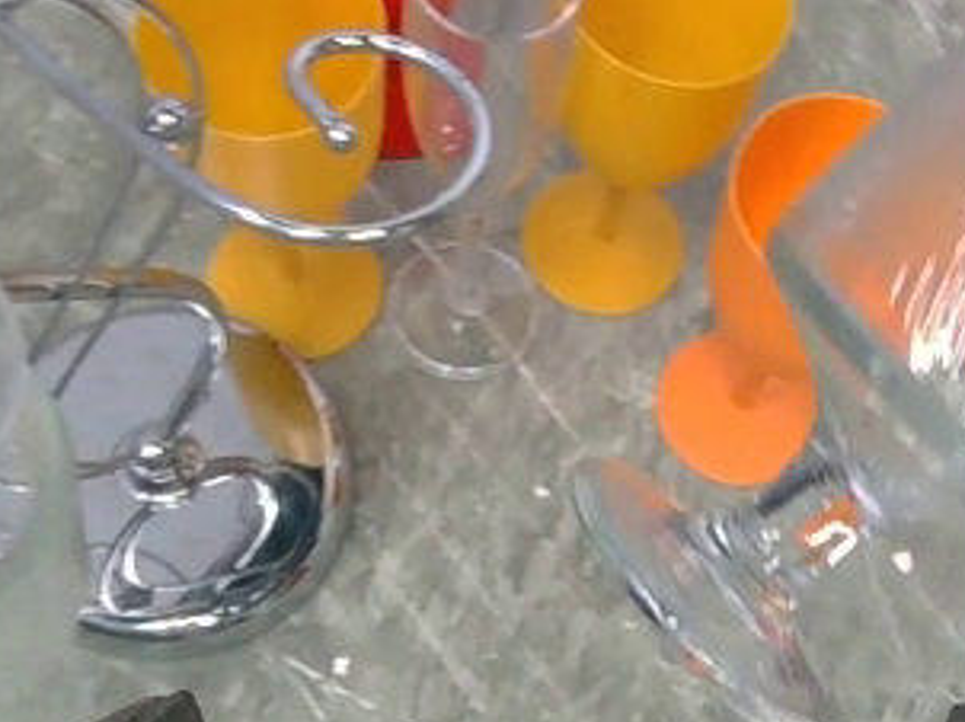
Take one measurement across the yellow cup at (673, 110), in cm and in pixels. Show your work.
Physical size: about 6.4 cm
Edges: (567, 91), (743, 123)
Apparent size = sqrt((743 - 567)^2 + (123 - 91)^2) = 179 px
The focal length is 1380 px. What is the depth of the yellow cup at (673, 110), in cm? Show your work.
Depth = focal length * physical size / apparent size = 1380 * 6.4 / 179 = 49.3 cm
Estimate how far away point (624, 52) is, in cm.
54.2
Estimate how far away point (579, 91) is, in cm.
49.5
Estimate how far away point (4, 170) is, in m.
0.599
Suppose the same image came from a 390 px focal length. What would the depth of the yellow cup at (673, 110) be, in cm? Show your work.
Depth = focal length * physical size / apparent size = 390 * 6.4 / 179 = 13.9 cm
